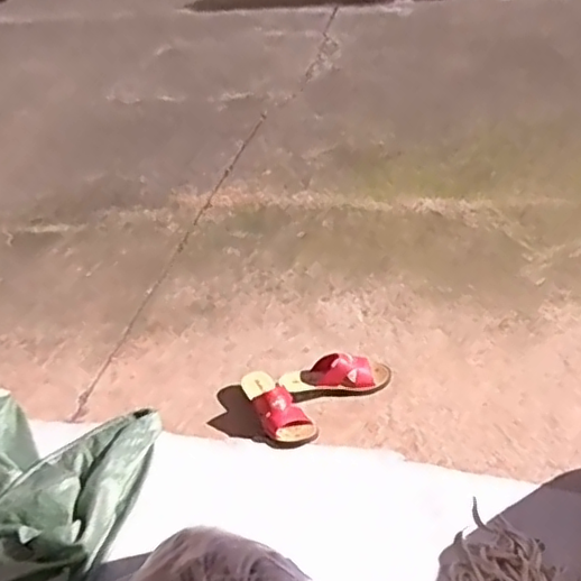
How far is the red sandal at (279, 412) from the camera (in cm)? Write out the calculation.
Opposite edges: (247, 373), (301, 443)
Actual size ≈ 17.9 cm
Size in the image = √((301 - 247)² + (443 - 373)²) = 88 px
Focal length ≈ 670 px
Distance from the camera = focal length × actual size / size in the image = 670 × 17.9 / 88 = 136.3 cm
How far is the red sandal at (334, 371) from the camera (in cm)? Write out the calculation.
Opposite edges: (280, 376), (391, 375)
Actual size ≈ 23.4 cm
Size in the image = √((391 - 280)² + (376 - 375)²) = 111 px
Distance from the camera = focal length × actual size / size in the image = 670 × 23.4 / 111 = 141.2 cm
